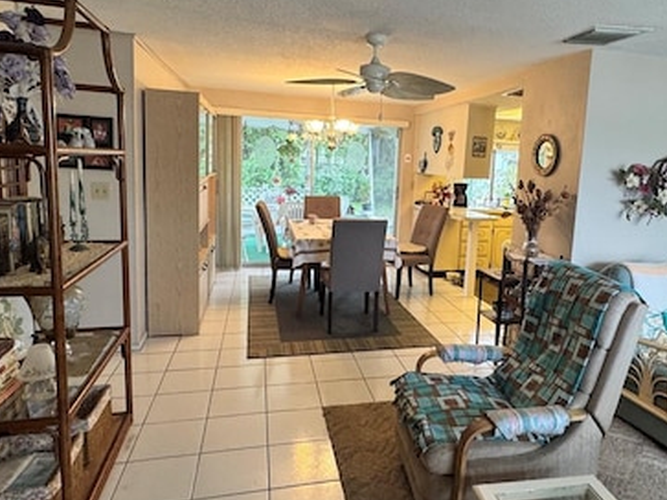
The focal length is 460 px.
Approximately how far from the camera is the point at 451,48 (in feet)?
10.00

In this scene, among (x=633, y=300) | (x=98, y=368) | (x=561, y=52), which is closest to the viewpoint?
(x=633, y=300)

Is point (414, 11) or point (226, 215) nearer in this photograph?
point (414, 11)

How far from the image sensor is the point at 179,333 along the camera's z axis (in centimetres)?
395

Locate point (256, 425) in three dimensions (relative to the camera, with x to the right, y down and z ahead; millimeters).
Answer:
(-398, 953, 2649)

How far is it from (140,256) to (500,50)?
307 centimetres

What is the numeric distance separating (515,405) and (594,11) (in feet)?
6.50

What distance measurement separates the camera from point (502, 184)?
6.31m

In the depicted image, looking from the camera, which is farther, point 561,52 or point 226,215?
point 226,215

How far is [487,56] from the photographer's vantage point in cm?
319

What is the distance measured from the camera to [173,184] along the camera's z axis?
374cm

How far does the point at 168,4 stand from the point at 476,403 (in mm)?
2583

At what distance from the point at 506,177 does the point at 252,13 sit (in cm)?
475

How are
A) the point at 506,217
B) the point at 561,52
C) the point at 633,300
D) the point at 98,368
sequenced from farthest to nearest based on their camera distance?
the point at 506,217 → the point at 561,52 → the point at 98,368 → the point at 633,300

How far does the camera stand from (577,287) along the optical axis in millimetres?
1945

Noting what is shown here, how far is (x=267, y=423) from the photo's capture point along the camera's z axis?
2.66m

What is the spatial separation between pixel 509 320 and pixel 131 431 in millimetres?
2423

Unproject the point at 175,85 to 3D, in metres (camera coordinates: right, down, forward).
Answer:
(-1.58, -1.71, 4.82)

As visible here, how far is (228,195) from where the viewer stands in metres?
6.27

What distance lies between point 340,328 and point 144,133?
7.36 feet

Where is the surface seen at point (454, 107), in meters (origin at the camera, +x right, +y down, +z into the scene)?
(1.44, -1.68, 5.11)

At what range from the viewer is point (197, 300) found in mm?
3929

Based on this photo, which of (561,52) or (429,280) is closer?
(561,52)
